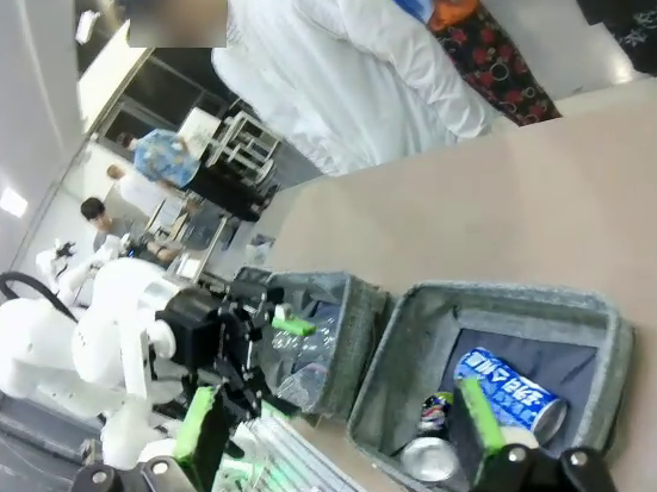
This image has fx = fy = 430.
### For this image, determine the depth of the surface at (191, 109). Reply in plain English.
It's about 5.49 m away.

### Tell me if the basket at (508, 297) is beyond 0.2 m from the camera.
Yes.

### Does the camera see the surface at (125, 349) from a shorter distance than the surface at (237, 173)?
Yes.

### Guess how far the surface at (160, 166) is from the lens. Reply in plain English.
It's 4.96 m away.

### How far away does the surface at (136, 76) sit from the point where this was shot? Reply in plain English.
That's 5.11 m.

### How far away from the viewer does the surface at (555, 164) sit? Reply in plain English.
Its depth is about 0.53 m.

### Work out how far the surface at (188, 75) is from the camera's viewpoint. Reply in plain English.
Depth: 5.29 m.

### In three-dimensional space, how far apart are the basket at (508, 297) and the surface at (237, 173)? Reply in plain English.
Somewhere around 5.49 m.

